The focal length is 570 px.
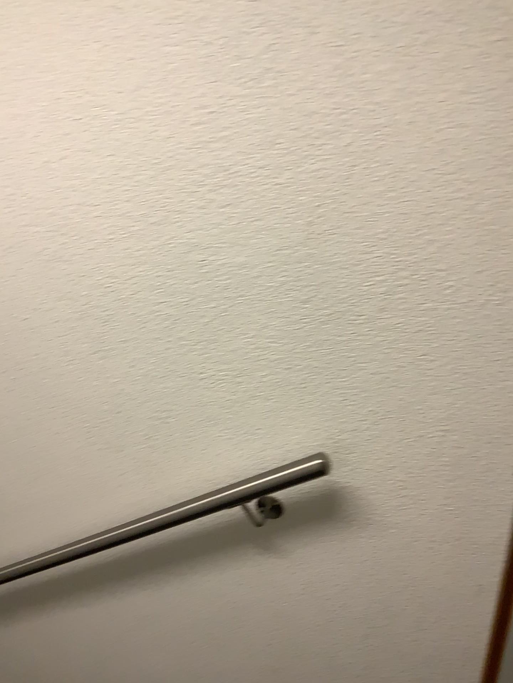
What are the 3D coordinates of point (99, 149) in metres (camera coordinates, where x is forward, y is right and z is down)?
(1.01, -0.28, -0.33)

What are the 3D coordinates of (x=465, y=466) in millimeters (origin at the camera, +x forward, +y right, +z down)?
(1016, 375, 238)

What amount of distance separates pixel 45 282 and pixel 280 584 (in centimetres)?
81

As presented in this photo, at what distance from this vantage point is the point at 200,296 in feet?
3.44

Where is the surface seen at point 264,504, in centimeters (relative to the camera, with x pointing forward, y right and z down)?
(116, 2, 35)

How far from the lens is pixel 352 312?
3.17ft

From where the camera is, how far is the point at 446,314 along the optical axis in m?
0.92

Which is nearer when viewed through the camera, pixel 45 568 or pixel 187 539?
pixel 187 539

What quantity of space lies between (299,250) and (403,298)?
190 mm

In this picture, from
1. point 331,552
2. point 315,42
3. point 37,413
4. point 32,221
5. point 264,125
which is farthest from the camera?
point 37,413

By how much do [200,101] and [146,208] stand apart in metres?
0.21

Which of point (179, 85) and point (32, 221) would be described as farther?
point (32, 221)

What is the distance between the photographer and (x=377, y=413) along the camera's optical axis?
40.3 inches

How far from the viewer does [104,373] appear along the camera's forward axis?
3.85 ft

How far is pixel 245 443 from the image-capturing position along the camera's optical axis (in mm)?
1155

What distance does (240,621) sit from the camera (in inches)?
52.4

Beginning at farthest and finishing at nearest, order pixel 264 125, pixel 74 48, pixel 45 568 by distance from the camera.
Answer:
pixel 45 568
pixel 74 48
pixel 264 125

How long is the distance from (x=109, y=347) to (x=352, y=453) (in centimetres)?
53

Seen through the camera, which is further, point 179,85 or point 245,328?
point 245,328

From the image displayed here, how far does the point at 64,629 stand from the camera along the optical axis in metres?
1.57

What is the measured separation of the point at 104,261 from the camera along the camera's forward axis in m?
1.09

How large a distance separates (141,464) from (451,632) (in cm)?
73

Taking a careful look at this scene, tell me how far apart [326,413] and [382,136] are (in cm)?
50
